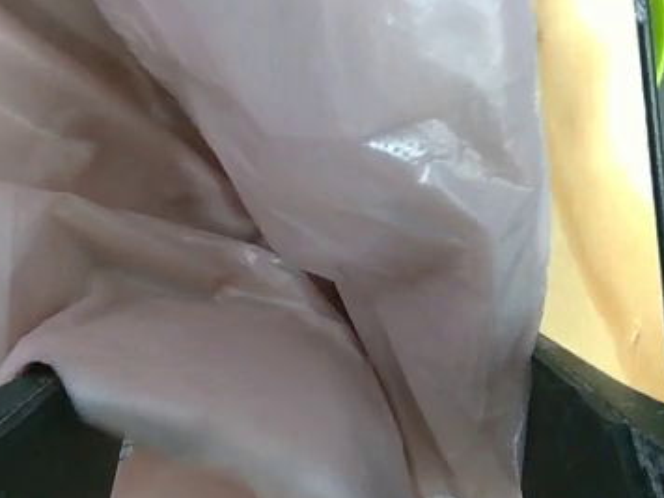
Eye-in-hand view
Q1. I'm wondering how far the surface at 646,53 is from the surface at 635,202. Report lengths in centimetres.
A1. Just about 4.0 centimetres.

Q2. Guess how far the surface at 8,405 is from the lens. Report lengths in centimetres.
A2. 9.9 centimetres, roughly.

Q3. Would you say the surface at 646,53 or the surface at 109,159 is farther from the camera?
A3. The surface at 646,53, by depth.

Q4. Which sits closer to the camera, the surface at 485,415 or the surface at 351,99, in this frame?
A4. The surface at 351,99 is closer.

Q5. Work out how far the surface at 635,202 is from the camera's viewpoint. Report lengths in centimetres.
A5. 20.2 centimetres or so.

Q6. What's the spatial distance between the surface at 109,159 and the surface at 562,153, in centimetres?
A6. Best guess: 11.8 centimetres.

